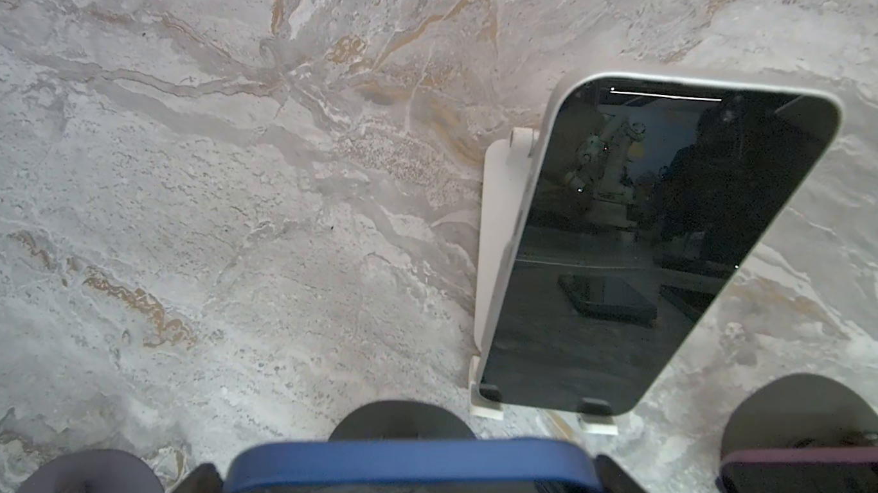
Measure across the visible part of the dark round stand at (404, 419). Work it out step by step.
Physical size ≈ 5.8 cm
Opposite edges: (341, 420), (460, 419)
Size in pixels = √((460 − 341)² + (420 − 419)²) = 119 px
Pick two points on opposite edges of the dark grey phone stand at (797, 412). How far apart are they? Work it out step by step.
Physical size ≈ 6.7 cm
Opposite edges: (730, 417), (871, 407)
Size in pixels = √((871 − 730)² + (417 − 407)²) = 141 px
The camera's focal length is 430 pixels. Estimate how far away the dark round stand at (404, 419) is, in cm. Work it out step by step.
Depth = focal length × physical size / size in pixels = 430 × 5.8 / 119 = 21.0 cm
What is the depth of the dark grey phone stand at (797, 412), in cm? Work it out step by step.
Depth = focal length × physical size / size in pixels = 430 × 6.7 / 141 = 20.4 cm
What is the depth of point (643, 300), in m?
0.149
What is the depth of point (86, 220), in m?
0.243
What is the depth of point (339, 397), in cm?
21.6
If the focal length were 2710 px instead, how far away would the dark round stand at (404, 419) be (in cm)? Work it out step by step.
Depth = focal length × physical size / size in pixels = 2710 × 5.8 / 119 = 132.1 cm
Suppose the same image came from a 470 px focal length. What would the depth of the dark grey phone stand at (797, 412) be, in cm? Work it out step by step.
Depth = focal length × physical size / size in pixels = 470 × 6.7 / 141 = 22.3 cm
